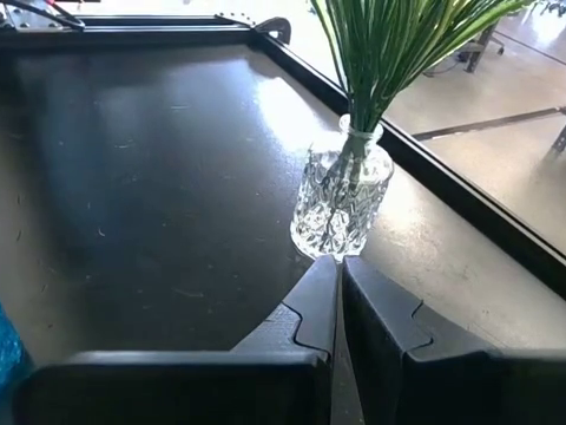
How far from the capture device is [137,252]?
0.283 metres

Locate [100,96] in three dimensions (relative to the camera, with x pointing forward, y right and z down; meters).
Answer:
(0.436, -0.201, -0.129)

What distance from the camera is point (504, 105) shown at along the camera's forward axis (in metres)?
2.773

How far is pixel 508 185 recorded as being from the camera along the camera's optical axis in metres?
1.960

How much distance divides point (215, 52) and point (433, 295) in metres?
0.474

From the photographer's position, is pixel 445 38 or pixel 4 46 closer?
pixel 445 38

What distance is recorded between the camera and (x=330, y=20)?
0.207 m

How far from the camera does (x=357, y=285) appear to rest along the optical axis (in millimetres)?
83

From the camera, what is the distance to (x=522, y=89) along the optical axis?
3.094 meters

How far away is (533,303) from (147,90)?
0.456 m

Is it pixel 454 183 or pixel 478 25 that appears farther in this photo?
pixel 454 183

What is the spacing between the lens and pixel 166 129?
406 millimetres

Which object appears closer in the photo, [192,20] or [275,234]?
[275,234]

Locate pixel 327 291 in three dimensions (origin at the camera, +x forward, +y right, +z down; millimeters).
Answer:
(80, 9, 16)

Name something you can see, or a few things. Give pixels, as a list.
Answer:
- clear vase [341, 203]

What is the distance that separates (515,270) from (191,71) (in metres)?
0.451

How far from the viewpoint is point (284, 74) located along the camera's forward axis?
0.557 m
